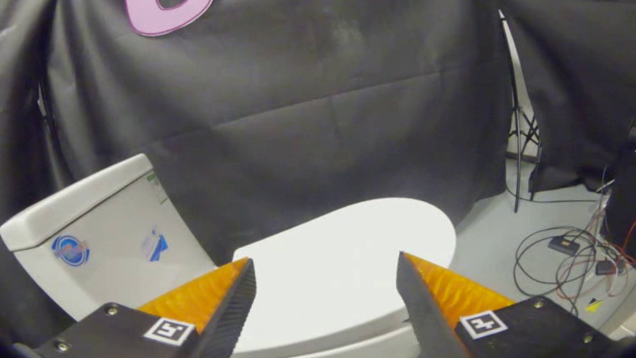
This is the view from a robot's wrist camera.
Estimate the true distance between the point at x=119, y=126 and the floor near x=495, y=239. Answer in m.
1.253 metres
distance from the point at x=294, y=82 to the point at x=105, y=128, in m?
0.559 metres
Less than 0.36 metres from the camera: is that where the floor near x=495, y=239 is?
No
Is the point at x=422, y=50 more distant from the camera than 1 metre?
No
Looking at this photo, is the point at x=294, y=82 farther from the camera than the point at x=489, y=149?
No
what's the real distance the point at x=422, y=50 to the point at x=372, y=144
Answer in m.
0.358 metres
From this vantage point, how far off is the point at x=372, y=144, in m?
0.753 metres
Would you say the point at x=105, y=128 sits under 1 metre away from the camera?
Yes
